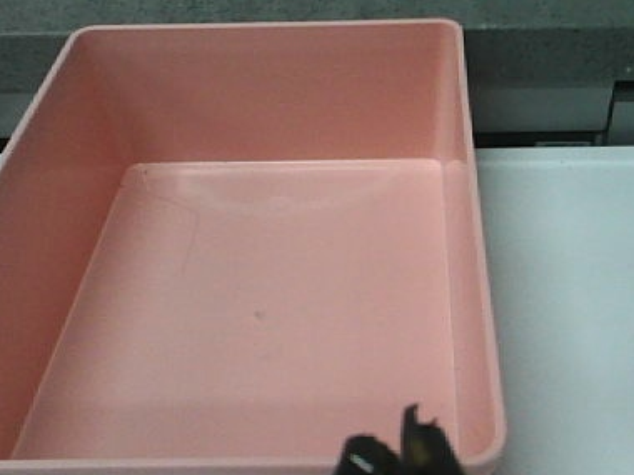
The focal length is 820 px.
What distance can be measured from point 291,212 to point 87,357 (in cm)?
15.8

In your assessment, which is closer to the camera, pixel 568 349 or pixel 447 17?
pixel 568 349

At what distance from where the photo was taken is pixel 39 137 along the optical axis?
467mm

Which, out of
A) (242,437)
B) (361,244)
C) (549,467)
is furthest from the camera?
(361,244)

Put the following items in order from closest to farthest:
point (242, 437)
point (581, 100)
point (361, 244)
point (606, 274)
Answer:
point (242, 437) → point (606, 274) → point (361, 244) → point (581, 100)

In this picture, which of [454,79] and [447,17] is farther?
[447,17]

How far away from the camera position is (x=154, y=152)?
0.585 meters

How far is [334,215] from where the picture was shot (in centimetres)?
53.5

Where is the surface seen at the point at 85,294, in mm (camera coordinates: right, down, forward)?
(-136, 34, 498)

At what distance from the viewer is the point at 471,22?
0.527 metres

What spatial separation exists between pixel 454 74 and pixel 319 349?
0.181 meters

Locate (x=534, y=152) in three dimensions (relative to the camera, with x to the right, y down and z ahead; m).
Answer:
(0.154, -0.060, 0.574)

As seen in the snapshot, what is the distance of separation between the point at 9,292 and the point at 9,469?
0.146 meters

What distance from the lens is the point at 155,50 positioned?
0.535m

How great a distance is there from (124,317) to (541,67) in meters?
0.306

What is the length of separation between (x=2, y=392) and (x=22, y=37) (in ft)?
0.819

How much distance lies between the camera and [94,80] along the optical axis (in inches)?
21.45

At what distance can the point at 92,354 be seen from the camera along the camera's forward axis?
0.462m

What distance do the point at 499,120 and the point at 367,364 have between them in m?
0.231

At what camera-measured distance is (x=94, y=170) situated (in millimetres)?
534

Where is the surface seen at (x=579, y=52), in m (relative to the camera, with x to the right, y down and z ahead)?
(0.169, -0.119, 0.523)

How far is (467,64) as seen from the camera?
1.769 ft

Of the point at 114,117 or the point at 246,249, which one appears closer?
the point at 246,249
